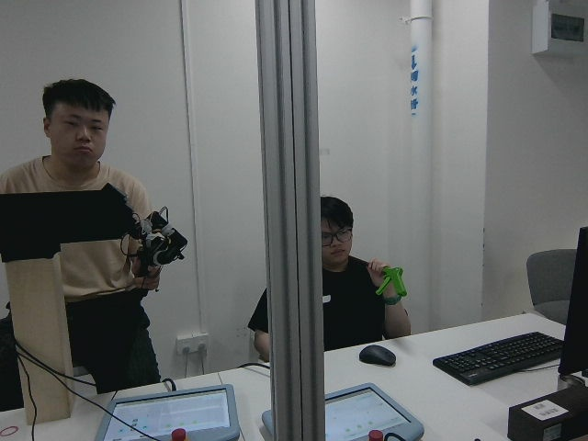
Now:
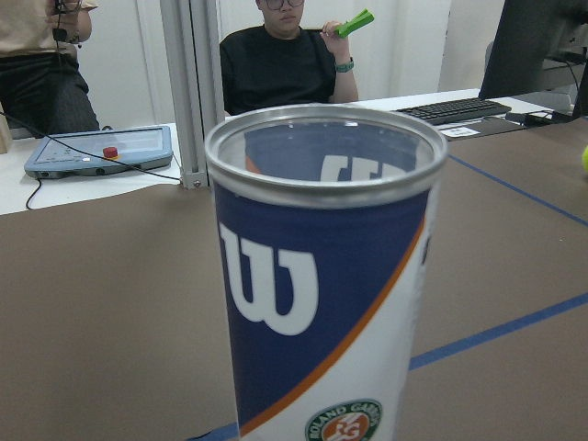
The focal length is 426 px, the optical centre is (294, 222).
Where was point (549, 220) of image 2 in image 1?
out of view
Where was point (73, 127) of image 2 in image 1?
[136, 376]
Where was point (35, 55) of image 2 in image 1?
[106, 297]
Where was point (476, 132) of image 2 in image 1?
[563, 410]
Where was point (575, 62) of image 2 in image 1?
out of view
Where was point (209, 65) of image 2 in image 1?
[314, 425]
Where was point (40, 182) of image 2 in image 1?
out of view
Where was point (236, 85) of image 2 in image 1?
hidden
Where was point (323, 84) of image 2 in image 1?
[375, 313]
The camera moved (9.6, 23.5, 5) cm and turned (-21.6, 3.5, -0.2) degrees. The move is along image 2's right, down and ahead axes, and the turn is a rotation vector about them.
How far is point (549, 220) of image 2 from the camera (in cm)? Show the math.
Match in image 1: out of view, so can't triangulate
Estimated depth ≈ 52.7 cm
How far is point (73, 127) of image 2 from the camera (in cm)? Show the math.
Match in image 1: (136, 376)
Lens distortion: small
Without the rotation = (136, 376) rotated by (21.6, -3.5, 0.2) degrees = (116, 210)
Disparity in y = 210 − 127 = 83 px
Pixels from centre = 210 − 222 = -12 px
Depth = (focal length × move down − pixels from centre × move ahead) ÷ disparity = (426 × 23.5 − (-12) × 5) ÷ 83 = (10011 − (-60)) ÷ 83 = 10071 ÷ 83 = 121.3 cm
